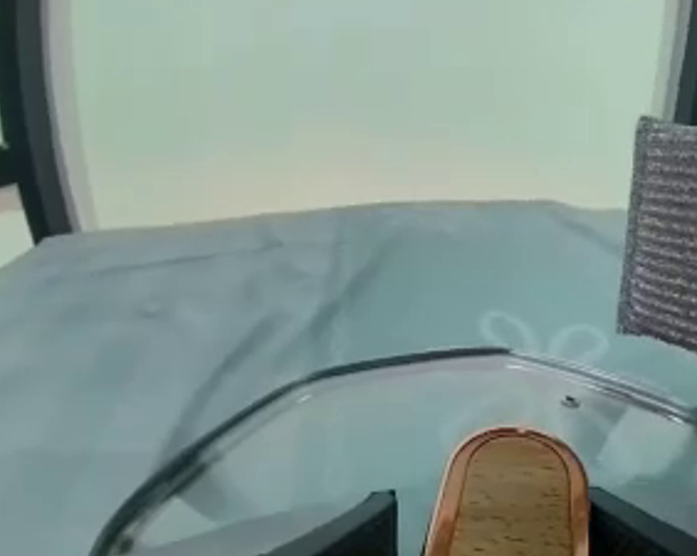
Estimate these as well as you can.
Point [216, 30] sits 786 millimetres from the camera.
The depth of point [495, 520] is 71 millimetres.
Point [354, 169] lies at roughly 893 millimetres from the camera.
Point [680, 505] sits 100 millimetres from the camera.
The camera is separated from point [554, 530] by 63 millimetres.
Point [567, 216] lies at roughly 486 millimetres from the camera.
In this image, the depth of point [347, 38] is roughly 770 millimetres.
